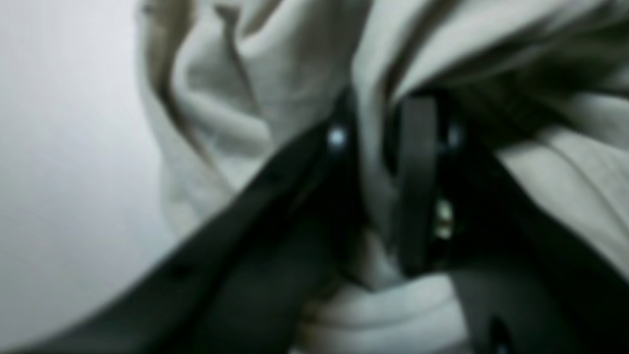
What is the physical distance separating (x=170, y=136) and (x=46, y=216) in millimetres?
41

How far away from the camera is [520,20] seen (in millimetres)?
89

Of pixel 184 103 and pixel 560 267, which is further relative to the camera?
pixel 184 103

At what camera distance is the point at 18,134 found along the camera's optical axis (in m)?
0.128

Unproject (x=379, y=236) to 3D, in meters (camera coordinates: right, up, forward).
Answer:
(0.016, -0.014, 0.104)

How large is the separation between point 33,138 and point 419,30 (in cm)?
10.7

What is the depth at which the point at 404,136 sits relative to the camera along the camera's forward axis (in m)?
0.091

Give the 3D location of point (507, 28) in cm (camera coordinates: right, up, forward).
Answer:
(4.4, 3.4, 8.9)

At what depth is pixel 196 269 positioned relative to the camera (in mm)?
66

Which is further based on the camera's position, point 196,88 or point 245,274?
point 196,88

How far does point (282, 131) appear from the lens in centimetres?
11.1

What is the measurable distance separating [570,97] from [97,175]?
130mm

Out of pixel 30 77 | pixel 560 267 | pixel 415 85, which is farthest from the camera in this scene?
pixel 30 77

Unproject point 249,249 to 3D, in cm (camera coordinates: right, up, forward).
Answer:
(-1.0, -1.1, 6.9)

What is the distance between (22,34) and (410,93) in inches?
4.44

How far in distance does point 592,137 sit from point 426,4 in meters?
0.059

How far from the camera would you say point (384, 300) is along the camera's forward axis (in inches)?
3.97

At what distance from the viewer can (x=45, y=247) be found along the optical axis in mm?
125

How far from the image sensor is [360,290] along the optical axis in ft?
0.342

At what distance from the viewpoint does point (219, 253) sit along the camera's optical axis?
68 millimetres

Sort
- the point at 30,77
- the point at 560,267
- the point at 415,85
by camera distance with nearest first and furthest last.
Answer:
the point at 560,267, the point at 415,85, the point at 30,77

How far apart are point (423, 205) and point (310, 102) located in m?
0.040
